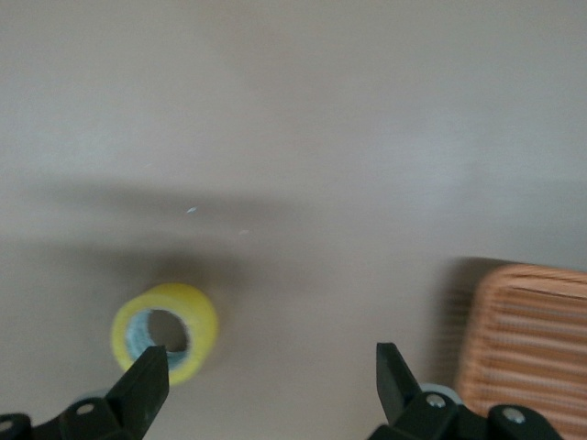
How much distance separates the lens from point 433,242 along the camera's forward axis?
1.323 ft

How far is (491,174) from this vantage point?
0.392 metres

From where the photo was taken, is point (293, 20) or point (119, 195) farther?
point (119, 195)

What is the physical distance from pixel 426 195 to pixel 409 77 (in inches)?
5.20

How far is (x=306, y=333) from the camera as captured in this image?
42.7 cm

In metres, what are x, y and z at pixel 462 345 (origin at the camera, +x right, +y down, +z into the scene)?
(0.194, 0.144, 0.410)

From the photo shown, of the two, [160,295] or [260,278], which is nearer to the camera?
[160,295]

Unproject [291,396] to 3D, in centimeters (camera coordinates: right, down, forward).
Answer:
(-0.6, 21.6, 43.6)

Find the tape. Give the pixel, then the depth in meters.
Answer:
(165, 331), 0.435 meters

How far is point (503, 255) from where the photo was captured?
398mm

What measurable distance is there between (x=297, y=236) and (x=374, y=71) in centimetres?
20.4

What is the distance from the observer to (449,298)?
1.333 feet

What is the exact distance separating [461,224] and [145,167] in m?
0.374

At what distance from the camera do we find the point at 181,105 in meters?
0.412

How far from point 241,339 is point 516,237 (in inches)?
13.44

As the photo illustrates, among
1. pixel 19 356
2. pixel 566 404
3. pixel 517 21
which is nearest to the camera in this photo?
pixel 517 21

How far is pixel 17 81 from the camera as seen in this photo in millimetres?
425

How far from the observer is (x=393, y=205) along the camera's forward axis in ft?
1.325
